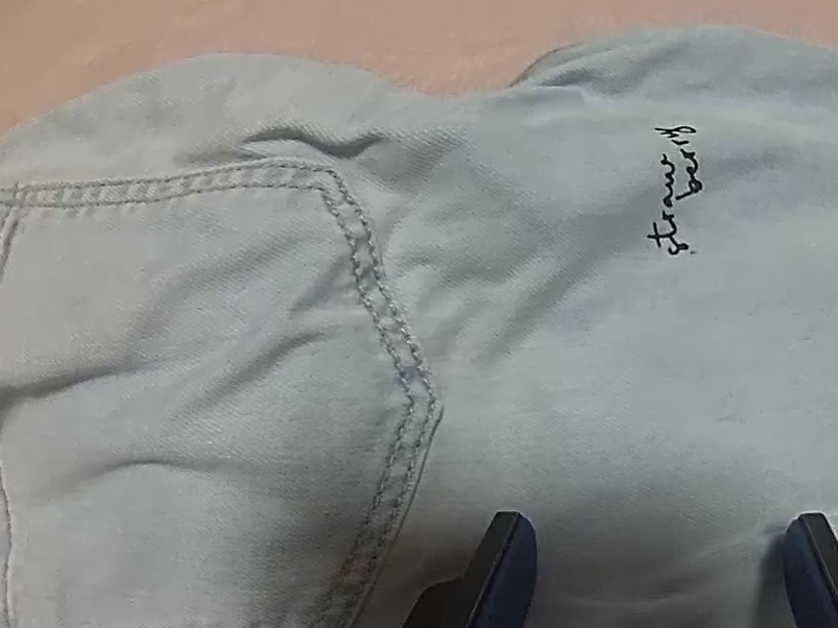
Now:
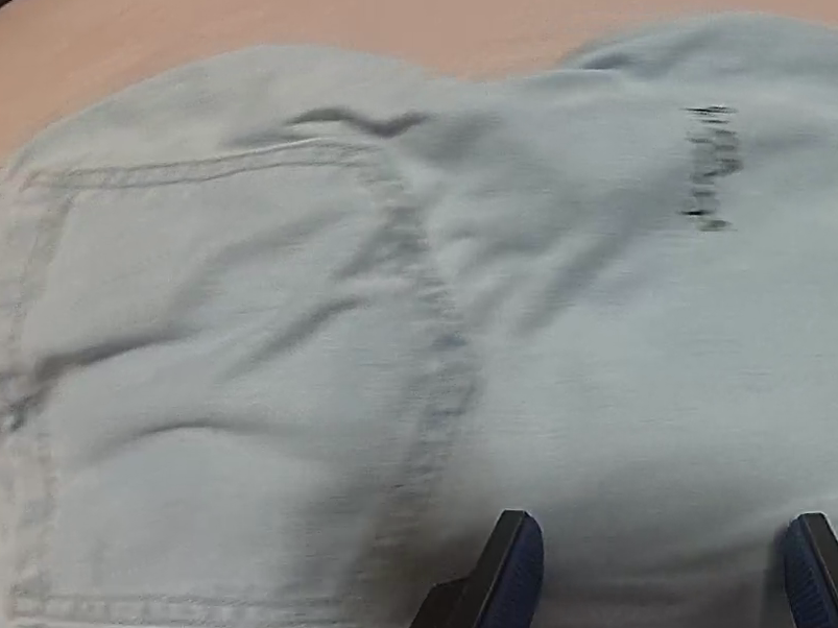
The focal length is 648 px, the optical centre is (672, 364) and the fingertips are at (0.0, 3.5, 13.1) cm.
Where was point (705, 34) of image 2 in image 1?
[674, 49]
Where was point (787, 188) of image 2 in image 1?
[756, 209]
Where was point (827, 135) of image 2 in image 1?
[795, 154]
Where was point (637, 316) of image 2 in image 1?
[603, 343]
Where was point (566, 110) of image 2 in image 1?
[530, 129]
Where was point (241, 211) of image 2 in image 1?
[197, 235]
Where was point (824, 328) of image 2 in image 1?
[792, 352]
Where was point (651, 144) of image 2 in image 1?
[618, 164]
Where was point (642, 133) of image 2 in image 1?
[608, 152]
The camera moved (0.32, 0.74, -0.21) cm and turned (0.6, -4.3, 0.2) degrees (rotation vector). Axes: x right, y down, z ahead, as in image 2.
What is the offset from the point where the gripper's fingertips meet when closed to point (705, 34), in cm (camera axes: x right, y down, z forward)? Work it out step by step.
In image 1: (674, 49)
Lens distortion: too large to triangulate
Depth by eye ≈ 15.6 cm
Right of the camera ≈ 0.9 cm
Down from the camera ≈ -8.8 cm
Offset = (right, down, depth) − fingertips = (0.9, -8.8, 15.6) − (0.0, 3.5, 13.1) = (0.9, -12.3, 2.5) cm
If I closed now, would that point be between the fingertips? no
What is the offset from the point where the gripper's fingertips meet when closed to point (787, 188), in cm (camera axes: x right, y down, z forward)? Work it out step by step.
In image 1: (756, 209)
Lens distortion: too large to triangulate
Depth by eye ≈ 15.6 cm
Right of the camera ≈ 2.9 cm
Down from the camera ≈ -4.4 cm
Offset = (right, down, depth) − fingertips = (2.9, -4.4, 15.6) − (0.0, 3.5, 13.1) = (2.9, -7.9, 2.5) cm
If I closed now, would that point be between the fingertips? no
